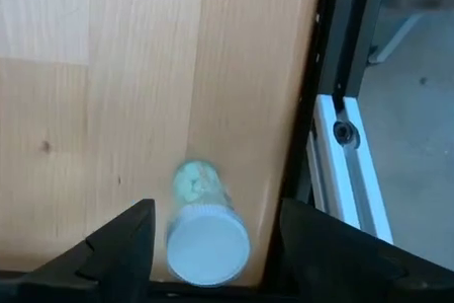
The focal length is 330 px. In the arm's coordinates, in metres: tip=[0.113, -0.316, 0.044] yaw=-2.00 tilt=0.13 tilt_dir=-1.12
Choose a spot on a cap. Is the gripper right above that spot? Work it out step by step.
Cap: at (208, 244)
Where the gripper would land: (216, 215)
Error right in the image ≈ -0.004 m
Error up in the image ≈ -0.005 m
Image right, in the arm's axes = (cos(yaw), sin(yaw)) = (cos(-2.00), sin(-2.00)) = (-0.416, -0.909)
Image up, in the arm's axes = (-sin(yaw), cos(yaw)) = (0.909, -0.416)
Move = error right × image right + error up × image up = -0.004 × (-0.416, -0.909) + (-0.005) × (0.909, -0.416) = (-0.003, 0.006) m
New position = tip + move = (0.113, -0.316) + (-0.003, 0.006) = (0.110, -0.310) m
Length of the move = √((-0.003)² + 0.006²) = 0.007 m
Lined up (within 0.02 m)? 0.007 < 0.02, so yes
